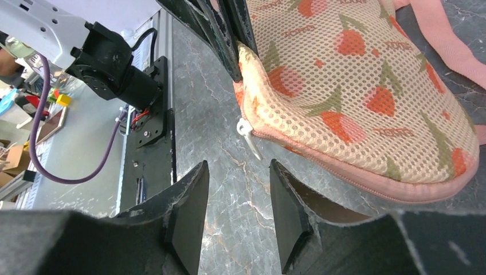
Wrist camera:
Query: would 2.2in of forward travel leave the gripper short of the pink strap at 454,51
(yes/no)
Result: Yes
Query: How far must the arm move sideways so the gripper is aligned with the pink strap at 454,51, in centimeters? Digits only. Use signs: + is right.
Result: 19.0
